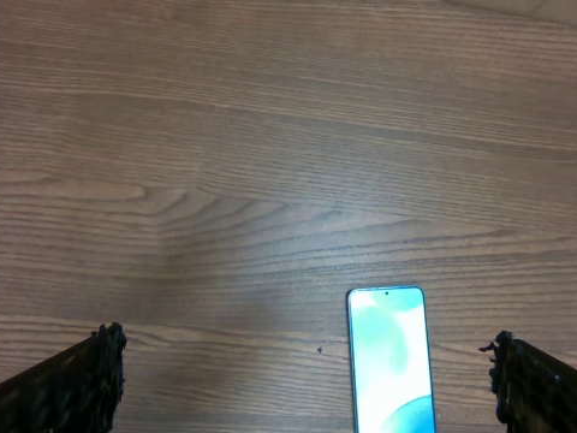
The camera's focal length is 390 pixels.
left shift needed to align gripper with the phone at <387, 308>?

no

